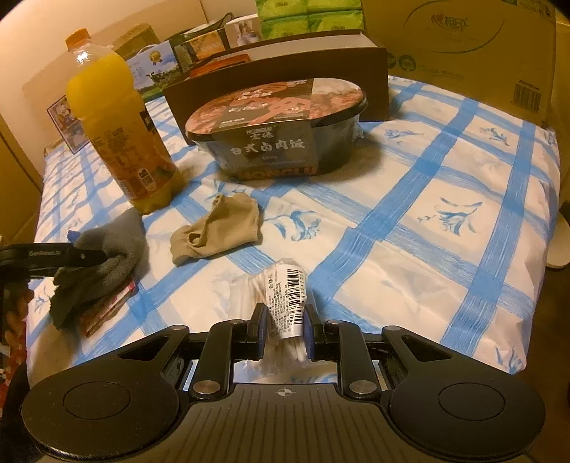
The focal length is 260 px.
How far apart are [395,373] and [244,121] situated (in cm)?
24.6

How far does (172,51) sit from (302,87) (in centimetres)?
72.4

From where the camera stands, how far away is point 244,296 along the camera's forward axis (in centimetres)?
16.7

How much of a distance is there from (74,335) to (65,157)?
2.983ft

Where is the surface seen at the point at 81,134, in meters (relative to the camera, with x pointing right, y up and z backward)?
(-0.734, 0.406, -0.694)

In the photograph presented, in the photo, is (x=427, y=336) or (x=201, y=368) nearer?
(x=201, y=368)

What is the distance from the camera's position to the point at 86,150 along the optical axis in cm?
67.6

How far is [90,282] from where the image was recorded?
236 millimetres

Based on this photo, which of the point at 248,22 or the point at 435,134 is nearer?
the point at 435,134

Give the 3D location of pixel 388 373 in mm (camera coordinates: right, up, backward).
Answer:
(33, -40, -73)

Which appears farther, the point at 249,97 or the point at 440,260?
the point at 249,97

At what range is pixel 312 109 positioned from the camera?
0.231m

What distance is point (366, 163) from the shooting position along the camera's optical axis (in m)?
0.292

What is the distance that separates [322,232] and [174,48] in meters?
0.875

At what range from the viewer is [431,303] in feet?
0.578

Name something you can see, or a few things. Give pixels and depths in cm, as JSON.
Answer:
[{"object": "red snack packet", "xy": [106, 306], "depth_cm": 24.0}, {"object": "black instant meal bowl", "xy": [281, 124], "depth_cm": 23.3}, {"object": "beige sock", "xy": [217, 229], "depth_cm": 25.1}, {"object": "brown box", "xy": [278, 67], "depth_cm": 30.2}, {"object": "grey sock", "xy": [106, 249], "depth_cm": 25.1}]

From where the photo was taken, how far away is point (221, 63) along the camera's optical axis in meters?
0.438

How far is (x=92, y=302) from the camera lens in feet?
0.813
